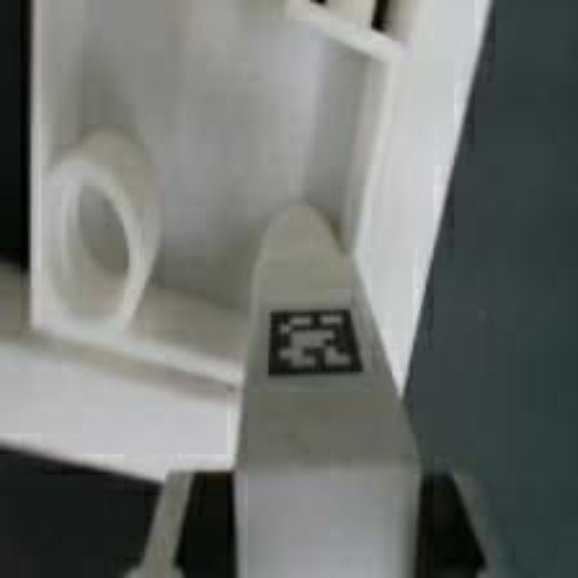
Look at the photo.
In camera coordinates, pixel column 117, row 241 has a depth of 151mm.
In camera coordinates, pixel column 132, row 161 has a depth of 138mm.
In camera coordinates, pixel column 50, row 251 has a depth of 126mm.
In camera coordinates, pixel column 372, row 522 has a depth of 69mm.
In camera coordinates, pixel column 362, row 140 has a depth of 139mm.
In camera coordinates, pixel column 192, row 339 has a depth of 142mm.
